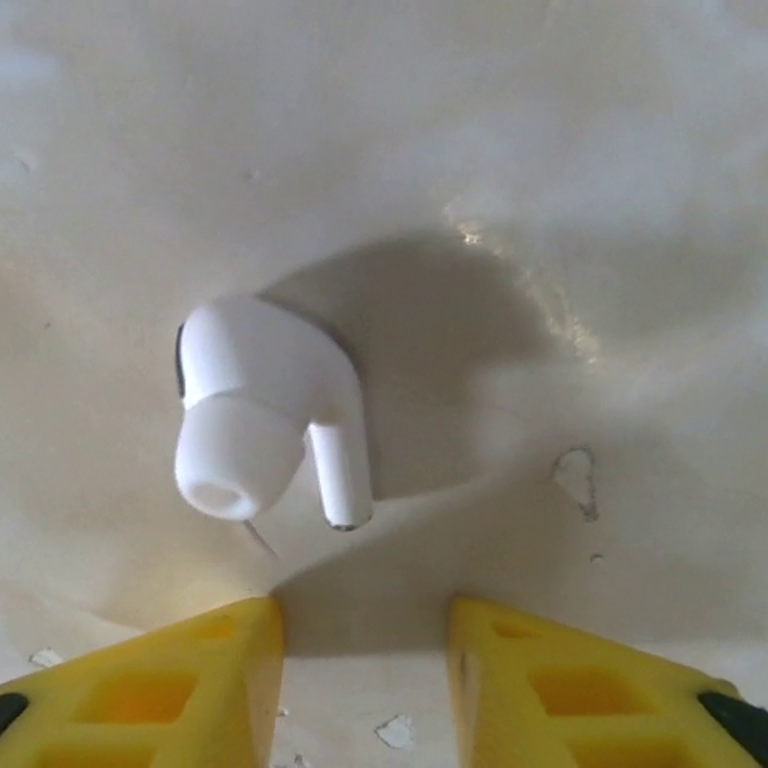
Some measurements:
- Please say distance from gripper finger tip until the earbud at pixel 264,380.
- Estimated at 5 cm.
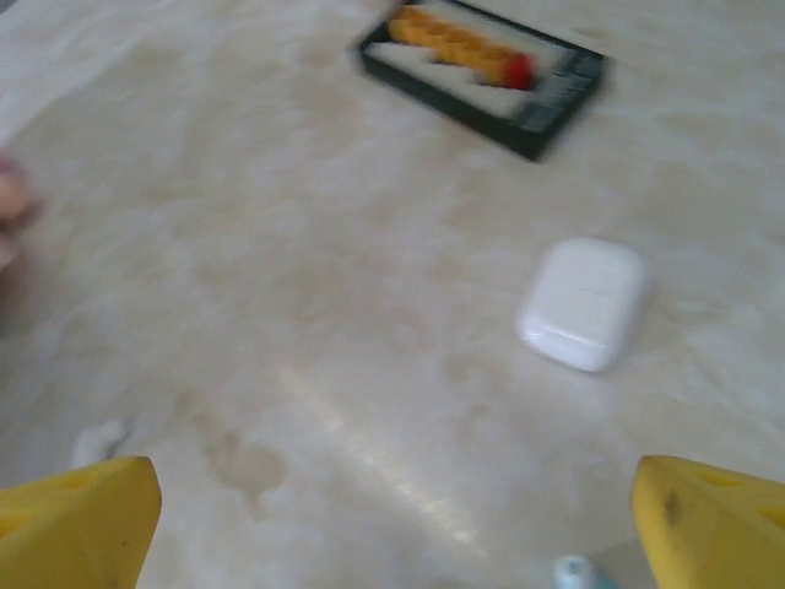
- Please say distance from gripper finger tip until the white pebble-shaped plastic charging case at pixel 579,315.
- Estimated at 14 cm.
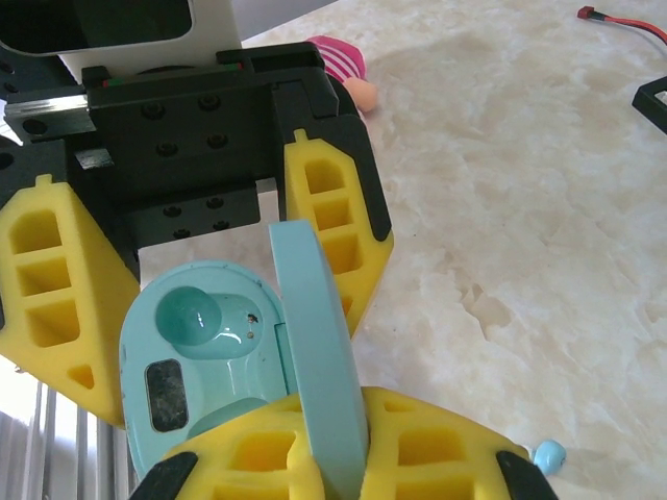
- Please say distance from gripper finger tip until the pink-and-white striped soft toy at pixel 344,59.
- Estimated at 41 cm.
